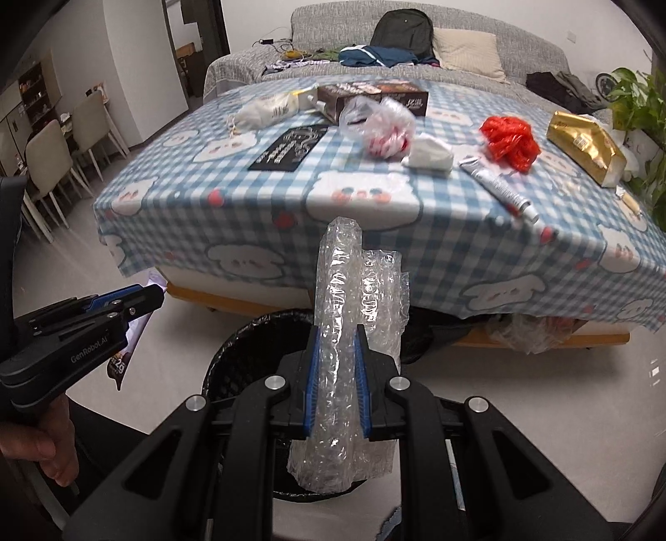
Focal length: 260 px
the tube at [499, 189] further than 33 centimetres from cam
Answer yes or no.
no
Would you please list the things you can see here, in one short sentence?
In view are a covered table, a red plastic wad, a gold box, a tube, a black flat packet, a sofa with a backpack and a cushion, chairs, a plant and a black bin.
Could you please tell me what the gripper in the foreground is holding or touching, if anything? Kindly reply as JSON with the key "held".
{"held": "clear bubble wrap"}
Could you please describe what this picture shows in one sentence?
The picture shows a living room where grippers are in use in front of a table with a blue and white checked cloth and assorted packaging on it, with a grey sofa behind.
